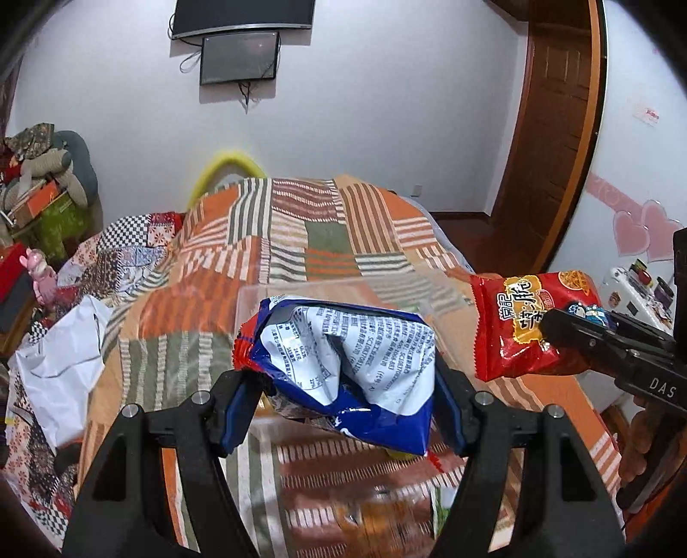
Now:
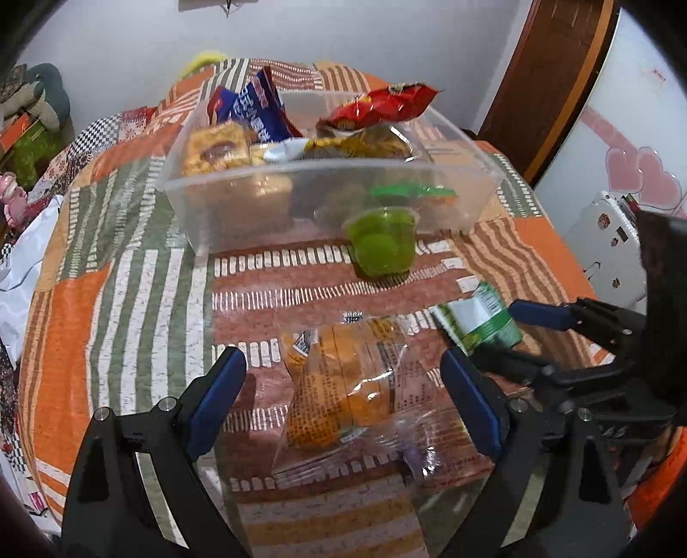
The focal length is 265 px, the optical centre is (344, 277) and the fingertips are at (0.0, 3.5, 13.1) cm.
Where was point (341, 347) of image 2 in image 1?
[375, 522]
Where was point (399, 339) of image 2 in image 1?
[410, 518]
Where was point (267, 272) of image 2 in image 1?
[320, 460]
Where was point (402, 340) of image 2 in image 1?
[411, 518]
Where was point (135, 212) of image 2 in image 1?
[193, 387]
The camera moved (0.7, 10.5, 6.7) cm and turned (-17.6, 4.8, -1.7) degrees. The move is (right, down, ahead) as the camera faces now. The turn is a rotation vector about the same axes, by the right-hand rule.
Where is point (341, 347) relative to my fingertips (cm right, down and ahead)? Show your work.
Match in image 1: (375, 522)
Lens distortion: too large to triangulate
Depth: about 10.8 cm
Right of the camera = (x - centre x) * depth / focal length = (341 - 344) * 10.8 / 265 = -0.1 cm
Down from the camera = (y - centre y) * depth / focal length = (347 - 277) * 10.8 / 265 = 2.9 cm
From the fingertips = (right, down, depth) - fingertips = (-0.1, 2.9, 10.8) - (0.0, 3.5, 13.1) = (-0.1, -0.6, -2.3) cm
Would the fingertips close on that exact spot? maybe
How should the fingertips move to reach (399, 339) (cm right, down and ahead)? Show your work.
Match in image 1: (410, 518)
Lens distortion: too large to triangulate
Depth: about 11.2 cm
Right of the camera = (x - centre x) * depth / focal length = (399 - 344) * 11.2 / 265 = 2.3 cm
Down from the camera = (y - centre y) * depth / focal length = (339 - 277) * 11.2 / 265 = 2.6 cm
From the fingertips = (right, down, depth) - fingertips = (2.3, 2.6, 11.2) - (0.0, 3.5, 13.1) = (2.3, -0.9, -1.9) cm
Would the fingertips close on that exact spot? maybe
